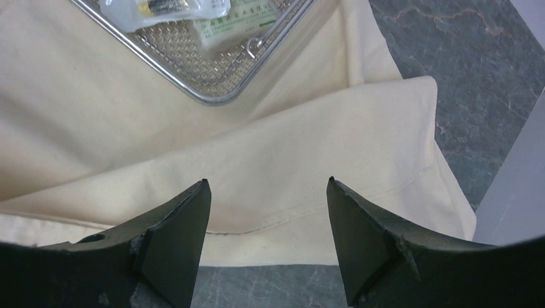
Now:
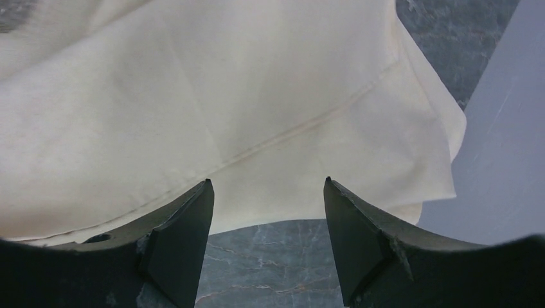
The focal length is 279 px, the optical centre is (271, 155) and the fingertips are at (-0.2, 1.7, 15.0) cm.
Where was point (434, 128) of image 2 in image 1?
[453, 219]
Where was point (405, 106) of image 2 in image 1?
[434, 198]
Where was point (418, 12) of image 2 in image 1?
[446, 136]
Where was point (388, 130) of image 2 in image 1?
[421, 213]
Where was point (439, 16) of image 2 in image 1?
[460, 141]
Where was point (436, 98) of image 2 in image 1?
[455, 197]
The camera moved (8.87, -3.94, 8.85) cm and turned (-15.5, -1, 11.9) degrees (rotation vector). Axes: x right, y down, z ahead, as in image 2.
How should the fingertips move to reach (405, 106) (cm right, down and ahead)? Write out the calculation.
Same point in image 1: (434, 198)
Lens distortion: small
Corrected for the turn = (434, 198) rotated by (15.5, 1, -11.9) degrees = (440, 87)
Shift in x = 440 - 405 = 35 px
Pixels from centre = 440 - 271 = 169 px
Depth = (focal length * move right - pixels from centre * move ahead) / shift = (279 * 8.87 - 169 * 8.85) / 35 = (2474.73 - 1495.65) / 35 = 979.08 / 35 = 28.0 cm
Right of the camera ~ 13.6 cm
Down from the camera ~ -4.9 cm
From the fingertips = (right, down, depth) - fingertips = (13.6, -4.9, 28.0) - (-0.2, 1.7, 15.0) = (13.8, -6.6, 13.0) cm
Would closing now pinch that exact spot? no
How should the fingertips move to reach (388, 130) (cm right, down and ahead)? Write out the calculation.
Same point in image 1: (421, 213)
Lens distortion: small
Corrected for the turn = (421, 213) rotated by (15.5, 1, -11.9) degrees = (428, 105)
Shift in x = 428 - 388 = 40 px
Pixels from centre = 428 - 271 = 157 px
Depth = (focal length * move right - pixels from centre * move ahead) / shift = (279 * 8.87 - 157 * 8.85) / 40 = (2474.73 - 1389.45) / 40 = 1085.28 / 40 = 27.1 cm
Right of the camera = (x - centre x) * depth / focal length = (388 - 271) * 27.1 / 279 = 11.4 cm
Down from the camera = (y - centre y) * depth / focal length = (130 - 155) * 27.1 / 279 = -2.4 cm
From the fingertips = (right, down, depth) - fingertips = (11.4, -2.4, 27.1) - (-0.2, 1.7, 15.0) = (11.6, -4.1, 12.1) cm
Would closing now pinch that exact spot? no
